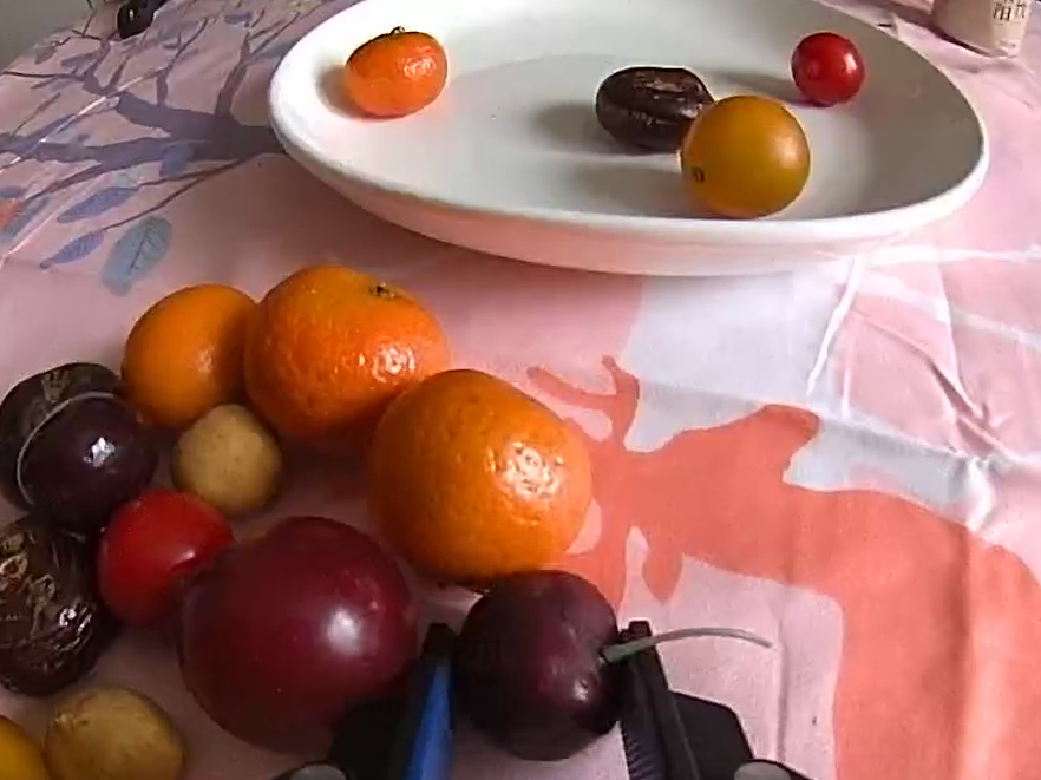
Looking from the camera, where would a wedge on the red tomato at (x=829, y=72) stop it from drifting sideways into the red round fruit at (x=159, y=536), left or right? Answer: left
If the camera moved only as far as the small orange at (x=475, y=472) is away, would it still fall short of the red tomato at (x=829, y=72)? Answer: yes
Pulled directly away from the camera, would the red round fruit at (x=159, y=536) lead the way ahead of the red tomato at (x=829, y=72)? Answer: no
